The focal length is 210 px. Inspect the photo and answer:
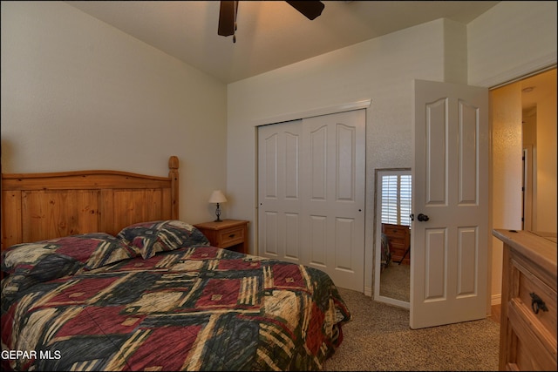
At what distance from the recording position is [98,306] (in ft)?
3.12

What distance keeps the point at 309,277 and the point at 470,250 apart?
0.88 meters

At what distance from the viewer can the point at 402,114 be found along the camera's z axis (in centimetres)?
190

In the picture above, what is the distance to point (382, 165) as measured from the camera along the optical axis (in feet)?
6.59

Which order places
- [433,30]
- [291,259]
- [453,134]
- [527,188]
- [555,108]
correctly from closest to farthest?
1. [555,108]
2. [527,188]
3. [433,30]
4. [453,134]
5. [291,259]

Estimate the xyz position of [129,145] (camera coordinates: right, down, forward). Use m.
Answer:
(-1.31, -0.36, 1.85)

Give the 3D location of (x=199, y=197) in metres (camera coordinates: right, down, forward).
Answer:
(-1.00, 0.14, 2.66)

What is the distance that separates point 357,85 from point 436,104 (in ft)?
3.11

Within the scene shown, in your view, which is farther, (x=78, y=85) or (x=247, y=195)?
(x=247, y=195)

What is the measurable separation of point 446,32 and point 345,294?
2164 mm

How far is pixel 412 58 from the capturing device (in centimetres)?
143

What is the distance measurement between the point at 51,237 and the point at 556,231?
2.27 m

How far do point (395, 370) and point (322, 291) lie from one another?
0.61m

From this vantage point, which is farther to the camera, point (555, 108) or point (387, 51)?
point (387, 51)

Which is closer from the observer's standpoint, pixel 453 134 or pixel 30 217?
pixel 453 134

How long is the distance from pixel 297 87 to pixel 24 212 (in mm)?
2476

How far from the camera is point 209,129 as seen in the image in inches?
109

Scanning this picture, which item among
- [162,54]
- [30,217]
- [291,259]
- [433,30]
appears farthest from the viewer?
[291,259]

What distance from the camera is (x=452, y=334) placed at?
3.47 ft

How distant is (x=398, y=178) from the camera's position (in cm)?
190

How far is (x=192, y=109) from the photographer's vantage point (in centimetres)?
252

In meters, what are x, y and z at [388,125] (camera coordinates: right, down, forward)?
(1.03, -0.57, 1.99)

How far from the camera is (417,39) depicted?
3.39 feet
